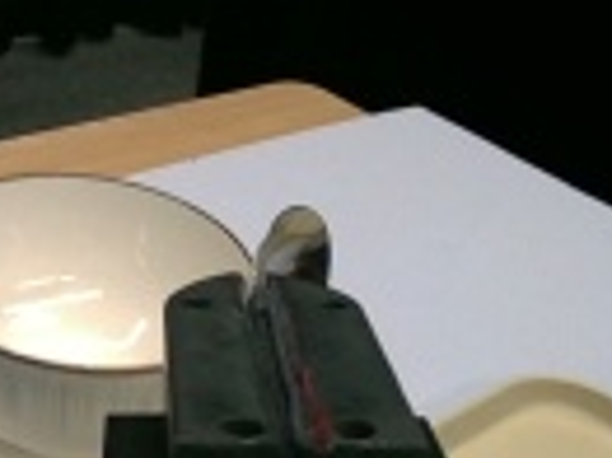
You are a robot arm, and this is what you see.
The point at <357, 236> or the point at <44, 404>, which one's closer?
The point at <44, 404>

The point at <502, 362> or the point at <30, 44>, which one's closer?
The point at <502, 362>

The point at <525, 133> or the point at <165, 39>, which one's closer?
The point at <525, 133>

please estimate depth for the point at <2, 53>
Roughly is fine.
2302 mm

